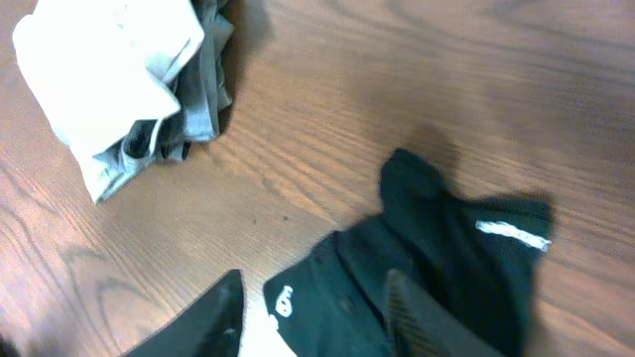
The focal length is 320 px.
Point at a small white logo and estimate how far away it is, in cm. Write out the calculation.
Pixel: (283, 302)
Endpoints: (283, 287), (283, 316)
Size in pixels = 316 - 287 = 29 px
True size ~ 2.3 cm
Depth = focal length * true size / size in pixels = 320 * 2.3 / 29 = 25.4 cm
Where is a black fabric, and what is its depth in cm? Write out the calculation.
Pixel: (468, 264)
Endpoints: (312, 252), (541, 252)
Size in pixels = 541 - 312 = 229 px
True size ~ 17.4 cm
Depth = focal length * true size / size in pixels = 320 * 17.4 / 229 = 24.3 cm
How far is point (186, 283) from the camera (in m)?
0.37
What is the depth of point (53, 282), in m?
0.47
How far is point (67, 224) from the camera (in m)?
0.49
